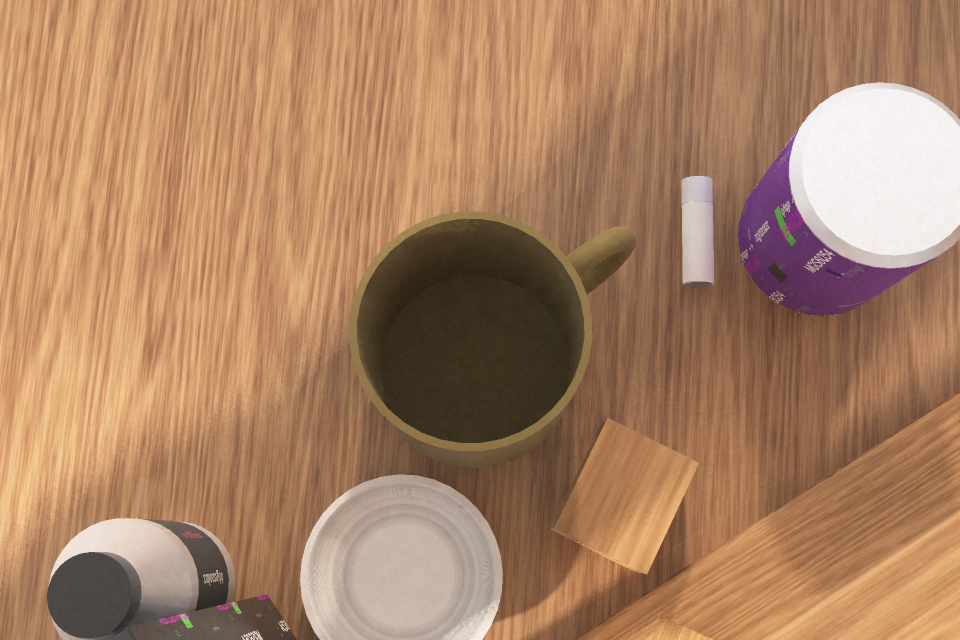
**Can you measure the bottle at [136, 576] to the battery at [697, 231]? Give it in centimeters. No need to be exact.**
approx 29 centimetres

**How far back from the lens is the bowl at [401, 564]? Give it in centimeters. No need to be exact.**
Maybe 55 centimetres.

**What is the depth value of the mug at [477, 332]? Give it in centimeters. No need to be exact.**
57 centimetres from the camera.

**Guess how far the bottle at [136, 576] is from the lens. Give it in centimeters. No need to be exact.**
The bottle at [136, 576] sits about 45 centimetres away.

**Tell me how far into the scene the spot at [816, 230] sits, measured from the camera. Give it in centimeters. No need to be exact.**
Looks like 47 centimetres.

**Work out how far the battery at [697, 231] is from the camera's viewpoint. Give it in centimeters. No need to be exact.**
The camera is 57 centimetres from the battery at [697, 231].

**Check whether the distance from the camera to the spot at [111, 462] exceeds 30 centimetres. True or false?**
true

**Could you tell me how far apart the bowl at [401, 564] and the mug at [477, 332] really are? Give it in centimeters. No need to be exact.**
11 centimetres or so.

